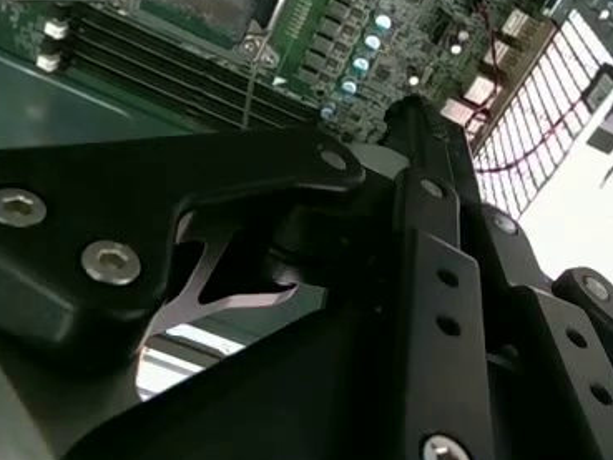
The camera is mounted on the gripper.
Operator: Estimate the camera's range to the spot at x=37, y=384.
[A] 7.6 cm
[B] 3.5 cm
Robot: [A]
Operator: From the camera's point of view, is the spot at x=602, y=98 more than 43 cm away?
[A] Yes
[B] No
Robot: [B]
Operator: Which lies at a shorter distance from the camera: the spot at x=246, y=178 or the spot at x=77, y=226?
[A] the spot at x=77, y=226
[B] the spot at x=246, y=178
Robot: [A]
